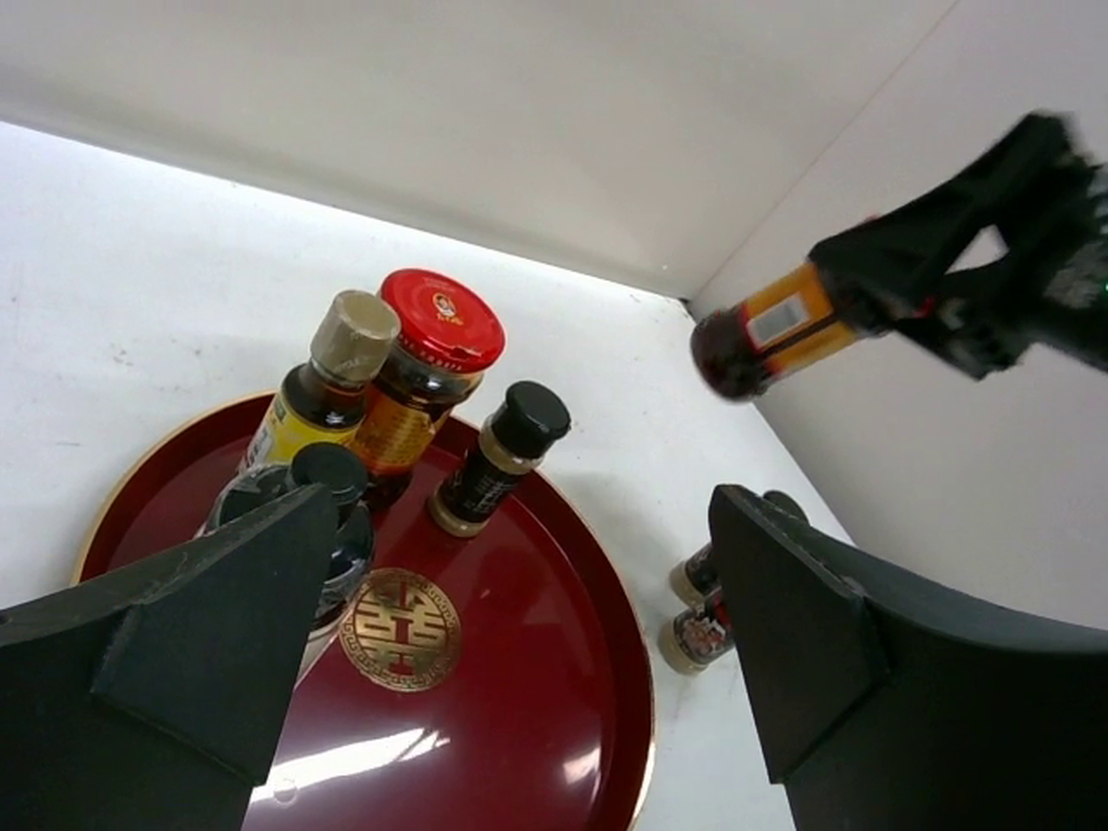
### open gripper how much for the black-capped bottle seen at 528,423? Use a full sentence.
For the black-capped bottle seen at 528,423, the width is 3.2 cm.

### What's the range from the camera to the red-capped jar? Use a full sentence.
The estimated depth of the red-capped jar from the camera is 31.5 cm.

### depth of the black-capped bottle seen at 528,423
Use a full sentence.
Looking through the camera, the black-capped bottle seen at 528,423 is about 35.8 cm away.

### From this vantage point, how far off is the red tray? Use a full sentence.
From the look of it, the red tray is 35.7 cm from the camera.

